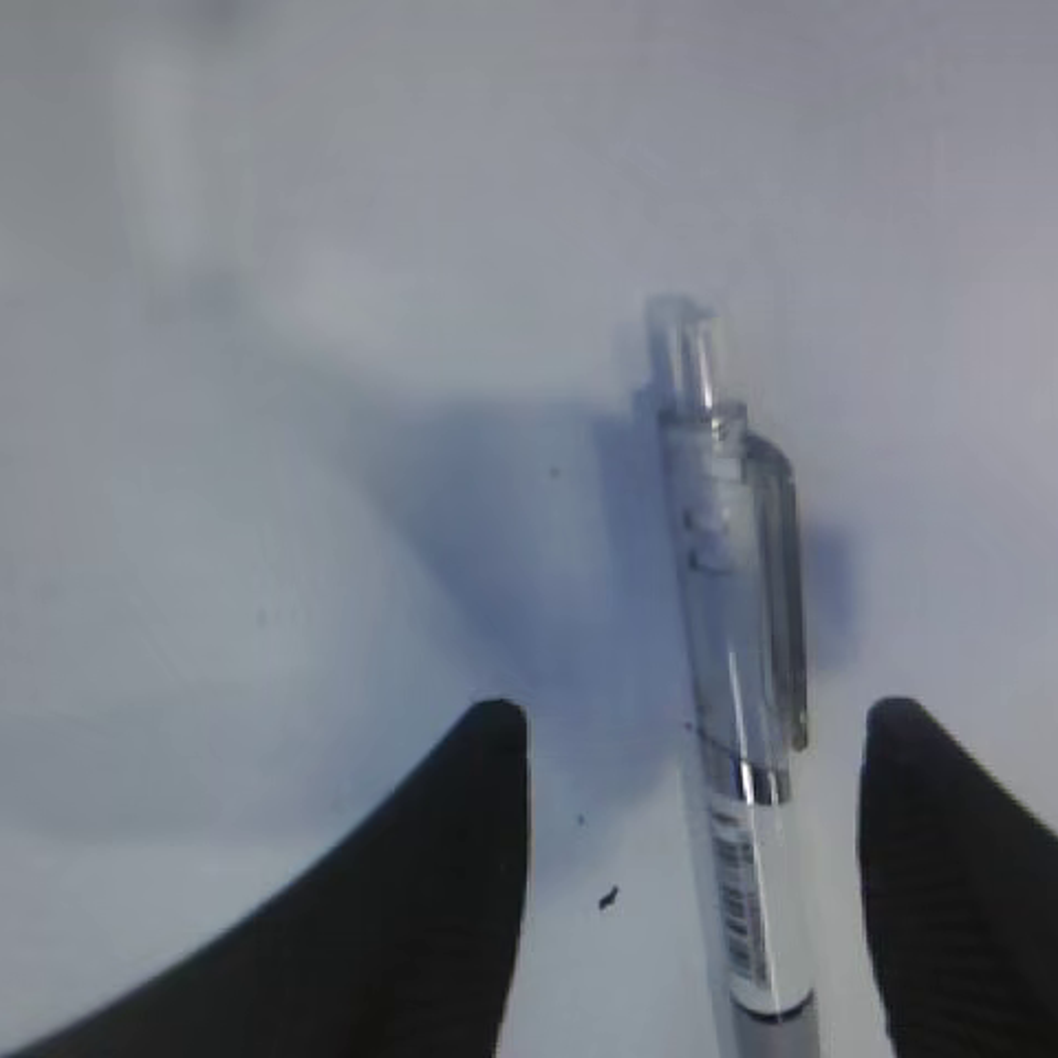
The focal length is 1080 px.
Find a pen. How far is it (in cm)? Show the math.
Position in the image: (728, 479)
Endpoints: (693, 682), (803, 670)
Size in pixels = sqrt((803 - 693)^2 + (682 - 670)^2) = 111 px
Actual size: about 1.4 cm
Distance = focal length * actual size / size in pixels = 1080 * 1.4 / 111 = 13.6 cm
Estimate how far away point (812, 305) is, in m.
0.127
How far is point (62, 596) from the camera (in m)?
0.130
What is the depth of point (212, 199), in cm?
11.8
